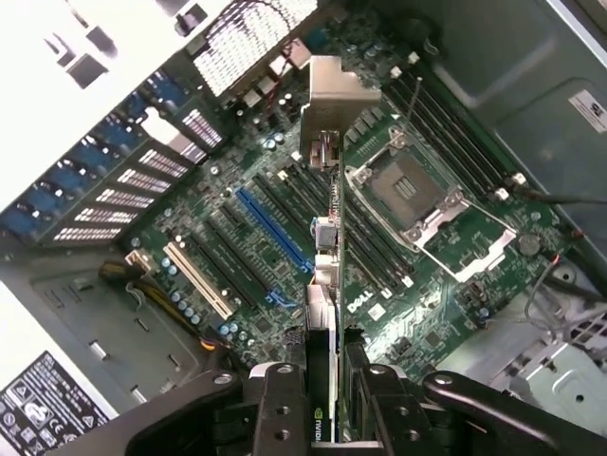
**Which is nearest the camera out of pixel (421, 427) and the gpu near (324, 286)?**
pixel (421, 427)

**Tell me if pixel (575, 131) is beyond 0.59 metres from the camera.**
no

**Does the camera see pixel (119, 359) from a shorter distance than pixel (190, 398)?**
no

**How far back from the lens is pixel (147, 332) (meters)? Number only.**
0.290

**What's the z-distance of pixel (404, 439) from the camera (meters)? Number only.**
0.074

